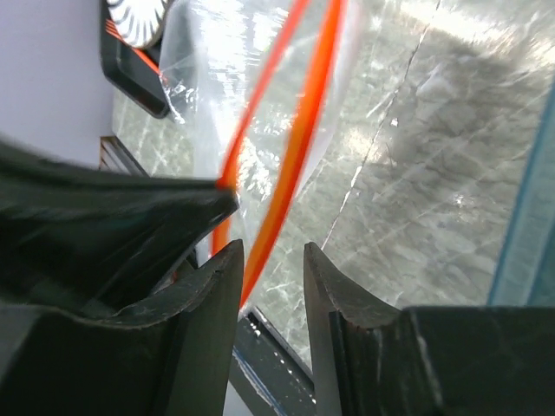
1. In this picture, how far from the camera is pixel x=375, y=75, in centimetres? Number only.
24
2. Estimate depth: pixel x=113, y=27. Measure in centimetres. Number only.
51
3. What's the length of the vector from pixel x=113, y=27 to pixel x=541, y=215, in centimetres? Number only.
59
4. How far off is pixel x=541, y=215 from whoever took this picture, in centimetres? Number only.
13
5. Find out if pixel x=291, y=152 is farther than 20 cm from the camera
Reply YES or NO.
NO.
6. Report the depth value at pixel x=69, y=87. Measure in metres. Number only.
0.58
